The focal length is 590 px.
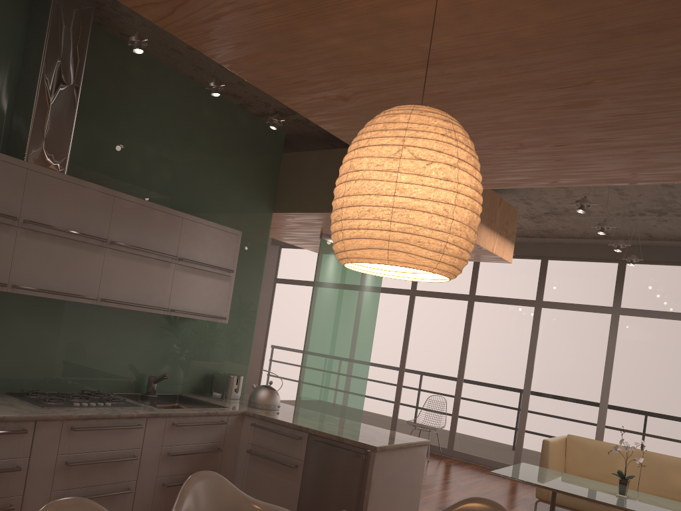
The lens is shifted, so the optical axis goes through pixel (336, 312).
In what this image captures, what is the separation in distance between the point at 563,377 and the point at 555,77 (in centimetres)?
627

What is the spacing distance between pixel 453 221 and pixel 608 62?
1.39 meters

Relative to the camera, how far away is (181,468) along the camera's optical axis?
4.03 meters

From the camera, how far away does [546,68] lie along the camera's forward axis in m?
2.44

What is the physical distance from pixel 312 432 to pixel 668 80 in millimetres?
2873

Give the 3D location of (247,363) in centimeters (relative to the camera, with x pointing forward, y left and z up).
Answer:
(545, 83, -47)

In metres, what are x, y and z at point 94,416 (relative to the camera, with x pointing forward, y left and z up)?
(3.45, 1.42, -0.61)

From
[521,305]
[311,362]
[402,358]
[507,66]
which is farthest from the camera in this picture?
[402,358]

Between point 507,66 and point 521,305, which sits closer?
point 507,66

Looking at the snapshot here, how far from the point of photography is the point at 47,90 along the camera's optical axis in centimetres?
347

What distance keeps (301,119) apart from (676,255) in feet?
17.1

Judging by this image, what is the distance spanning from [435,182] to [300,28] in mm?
1348

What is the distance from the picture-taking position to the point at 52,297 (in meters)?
3.52

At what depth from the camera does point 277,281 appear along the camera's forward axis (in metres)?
11.3

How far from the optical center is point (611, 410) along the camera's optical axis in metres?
7.66

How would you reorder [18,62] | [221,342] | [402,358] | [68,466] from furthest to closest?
[402,358] → [221,342] → [18,62] → [68,466]

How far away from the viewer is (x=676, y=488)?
19.9 feet

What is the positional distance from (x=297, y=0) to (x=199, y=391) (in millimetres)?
3514

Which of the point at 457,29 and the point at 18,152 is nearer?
the point at 457,29

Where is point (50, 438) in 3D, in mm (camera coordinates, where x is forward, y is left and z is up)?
(3260, 1589, -697)

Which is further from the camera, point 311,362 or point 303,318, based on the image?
point 303,318

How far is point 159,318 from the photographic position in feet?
15.2

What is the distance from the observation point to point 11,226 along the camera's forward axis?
130 inches
